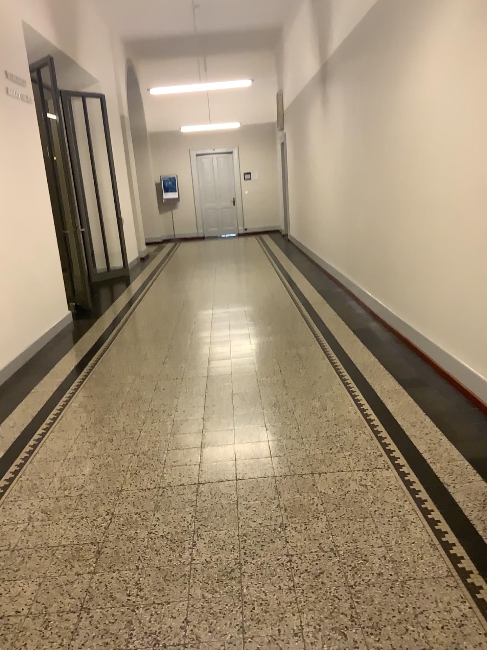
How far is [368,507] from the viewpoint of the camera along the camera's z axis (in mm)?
2498

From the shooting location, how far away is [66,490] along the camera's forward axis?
286 cm

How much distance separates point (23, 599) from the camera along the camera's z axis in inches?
82.9

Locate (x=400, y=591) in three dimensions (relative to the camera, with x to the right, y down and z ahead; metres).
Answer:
(0.58, 1.00, 1.98)

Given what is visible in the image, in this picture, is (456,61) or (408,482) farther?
(456,61)

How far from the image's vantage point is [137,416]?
3689 millimetres

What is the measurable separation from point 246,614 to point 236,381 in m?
2.32

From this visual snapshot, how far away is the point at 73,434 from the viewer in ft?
11.5

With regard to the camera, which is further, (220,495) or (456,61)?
(456,61)

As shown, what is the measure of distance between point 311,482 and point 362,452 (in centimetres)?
42

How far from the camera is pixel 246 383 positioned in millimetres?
4137

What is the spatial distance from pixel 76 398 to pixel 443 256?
113 inches

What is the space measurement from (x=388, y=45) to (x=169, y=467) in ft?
13.1

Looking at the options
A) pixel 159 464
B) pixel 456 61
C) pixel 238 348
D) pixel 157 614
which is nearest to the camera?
pixel 157 614

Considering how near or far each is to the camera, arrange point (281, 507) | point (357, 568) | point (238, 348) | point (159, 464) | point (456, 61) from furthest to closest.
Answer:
1. point (238, 348)
2. point (456, 61)
3. point (159, 464)
4. point (281, 507)
5. point (357, 568)

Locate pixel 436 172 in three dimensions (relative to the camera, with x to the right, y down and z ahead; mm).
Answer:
(1372, -1026, 3816)

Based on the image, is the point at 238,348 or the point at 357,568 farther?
the point at 238,348

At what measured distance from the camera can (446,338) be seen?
3.90 m

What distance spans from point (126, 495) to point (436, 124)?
10.3 feet

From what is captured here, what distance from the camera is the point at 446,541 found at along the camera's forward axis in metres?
2.22

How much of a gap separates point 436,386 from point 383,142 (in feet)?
7.82

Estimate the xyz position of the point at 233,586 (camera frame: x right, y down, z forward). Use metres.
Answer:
(-0.03, 1.03, 2.07)

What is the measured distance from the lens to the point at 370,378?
160 inches
